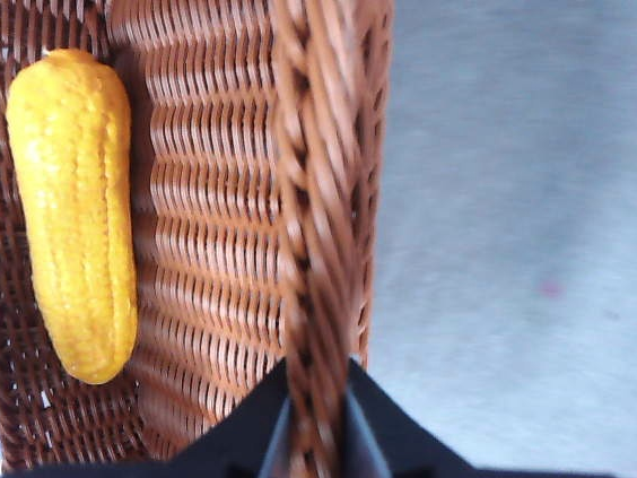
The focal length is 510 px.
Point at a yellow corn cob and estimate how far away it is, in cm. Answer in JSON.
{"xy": [76, 209], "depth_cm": 20.7}
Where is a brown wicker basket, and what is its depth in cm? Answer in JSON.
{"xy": [212, 225], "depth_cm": 19.4}
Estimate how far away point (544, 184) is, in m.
0.31
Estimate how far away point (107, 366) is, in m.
0.23
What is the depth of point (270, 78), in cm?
16.6
